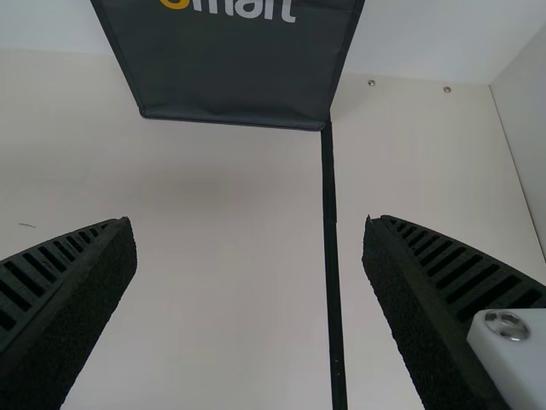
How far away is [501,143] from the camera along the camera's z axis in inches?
22.07

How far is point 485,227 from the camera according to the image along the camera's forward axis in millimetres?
491

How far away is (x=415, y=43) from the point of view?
549 mm

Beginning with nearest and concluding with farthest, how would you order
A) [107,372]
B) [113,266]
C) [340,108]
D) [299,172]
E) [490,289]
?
[490,289] → [113,266] → [107,372] → [299,172] → [340,108]

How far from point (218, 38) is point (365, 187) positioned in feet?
0.941

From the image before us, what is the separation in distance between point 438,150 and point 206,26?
39.8 cm

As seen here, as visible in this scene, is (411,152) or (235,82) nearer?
(235,82)

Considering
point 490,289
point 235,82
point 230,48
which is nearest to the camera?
point 490,289

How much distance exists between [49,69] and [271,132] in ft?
1.281

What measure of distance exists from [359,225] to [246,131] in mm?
225

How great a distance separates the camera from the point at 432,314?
71mm

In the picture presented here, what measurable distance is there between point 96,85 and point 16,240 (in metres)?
0.272

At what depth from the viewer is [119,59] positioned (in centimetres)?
42.9

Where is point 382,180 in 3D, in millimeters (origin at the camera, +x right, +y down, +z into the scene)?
(166, -37, 511)

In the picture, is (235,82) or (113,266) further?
(235,82)

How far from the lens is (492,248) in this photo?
47.8 cm

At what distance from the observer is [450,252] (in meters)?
0.087

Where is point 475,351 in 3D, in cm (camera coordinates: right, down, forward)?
(3.8, 2.8, 6.2)

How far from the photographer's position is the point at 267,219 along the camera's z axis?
470 mm

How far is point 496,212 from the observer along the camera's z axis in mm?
504

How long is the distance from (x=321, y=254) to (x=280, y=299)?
0.268 ft

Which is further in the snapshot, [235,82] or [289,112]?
[289,112]

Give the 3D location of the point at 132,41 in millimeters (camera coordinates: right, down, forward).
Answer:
(-172, -199, 405)
